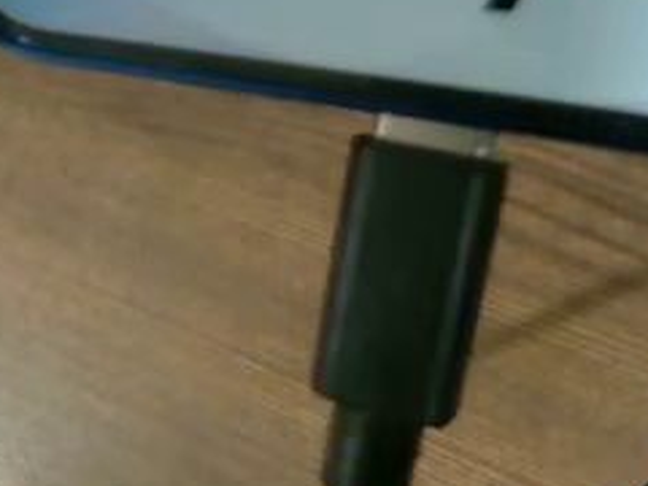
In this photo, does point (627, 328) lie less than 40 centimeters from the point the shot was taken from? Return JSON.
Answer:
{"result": true}
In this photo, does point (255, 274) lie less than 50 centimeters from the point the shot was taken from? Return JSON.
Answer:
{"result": true}
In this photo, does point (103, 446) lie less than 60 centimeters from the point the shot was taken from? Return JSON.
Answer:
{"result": true}
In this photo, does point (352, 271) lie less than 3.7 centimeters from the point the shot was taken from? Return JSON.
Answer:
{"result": false}
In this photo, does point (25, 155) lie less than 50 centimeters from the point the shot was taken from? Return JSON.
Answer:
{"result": true}
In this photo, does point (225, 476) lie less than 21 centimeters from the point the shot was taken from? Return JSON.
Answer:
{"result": false}
